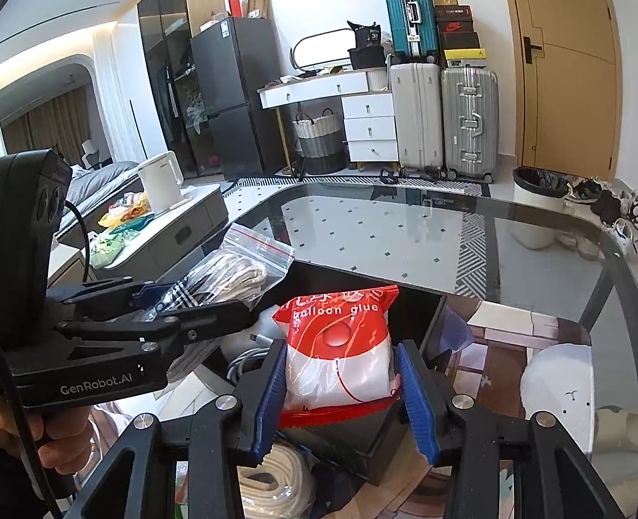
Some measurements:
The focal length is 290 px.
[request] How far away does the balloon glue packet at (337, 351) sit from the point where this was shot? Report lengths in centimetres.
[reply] 10.4 centimetres.
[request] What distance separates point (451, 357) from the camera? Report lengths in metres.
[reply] 0.214 metres.
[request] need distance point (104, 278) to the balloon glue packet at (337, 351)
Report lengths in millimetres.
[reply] 972 millimetres.
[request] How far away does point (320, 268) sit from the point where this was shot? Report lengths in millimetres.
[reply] 228 millimetres.
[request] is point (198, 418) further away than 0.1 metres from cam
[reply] Nope.
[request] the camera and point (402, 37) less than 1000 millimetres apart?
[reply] Nope.
